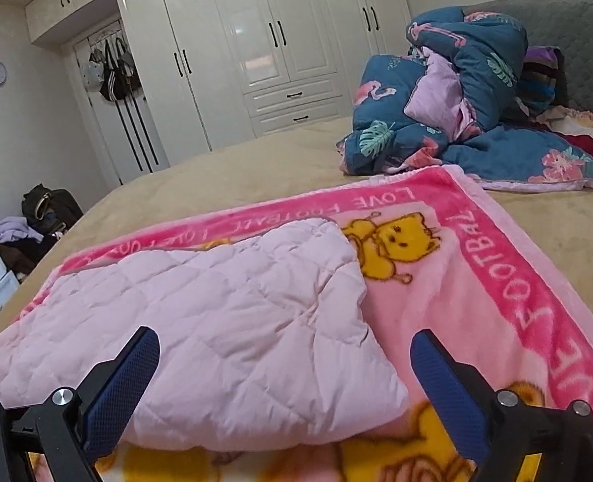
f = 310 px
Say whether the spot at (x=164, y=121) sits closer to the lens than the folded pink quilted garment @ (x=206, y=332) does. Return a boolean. False
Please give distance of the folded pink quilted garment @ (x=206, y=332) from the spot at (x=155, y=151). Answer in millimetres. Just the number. 3250
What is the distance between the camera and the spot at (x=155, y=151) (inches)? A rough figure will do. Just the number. 118
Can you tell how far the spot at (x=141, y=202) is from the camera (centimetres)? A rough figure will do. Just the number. 111
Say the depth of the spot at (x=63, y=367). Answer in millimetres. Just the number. 242
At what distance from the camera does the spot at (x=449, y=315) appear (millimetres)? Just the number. 318
